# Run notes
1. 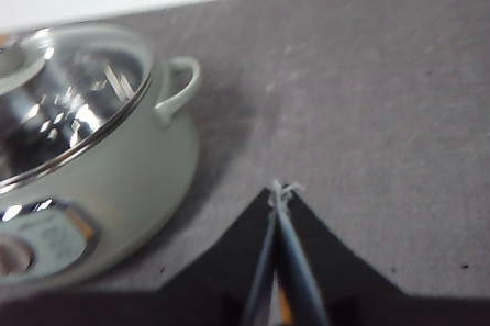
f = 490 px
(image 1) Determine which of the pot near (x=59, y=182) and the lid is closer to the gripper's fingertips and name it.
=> the pot
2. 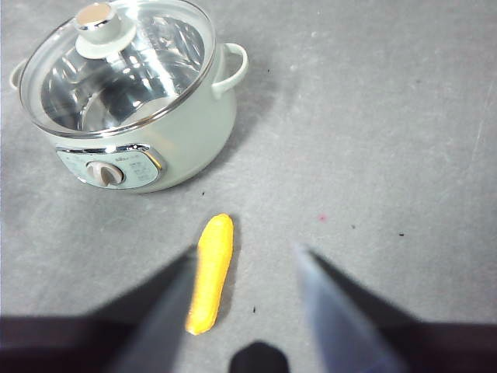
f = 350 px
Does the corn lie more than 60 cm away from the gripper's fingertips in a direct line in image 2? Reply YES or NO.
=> NO
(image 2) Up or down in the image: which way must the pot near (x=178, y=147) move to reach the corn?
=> down
